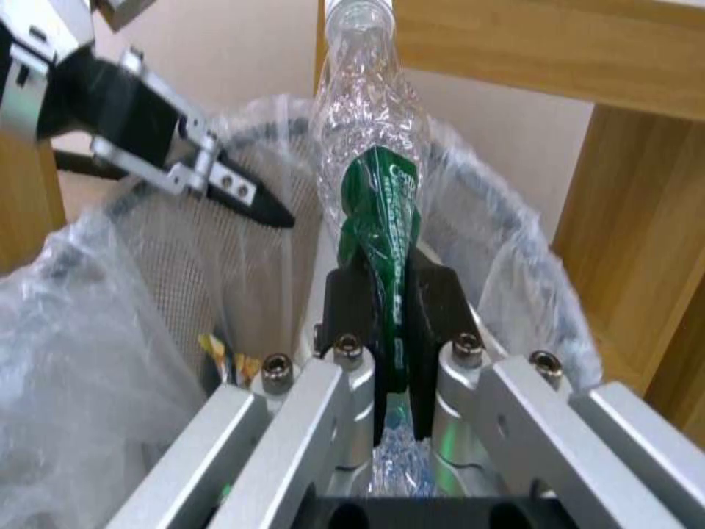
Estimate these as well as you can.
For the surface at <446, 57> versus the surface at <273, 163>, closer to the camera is the surface at <273, 163>.
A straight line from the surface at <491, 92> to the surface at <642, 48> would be 49.0 centimetres long.
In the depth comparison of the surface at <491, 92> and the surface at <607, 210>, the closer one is the surface at <607, 210>.
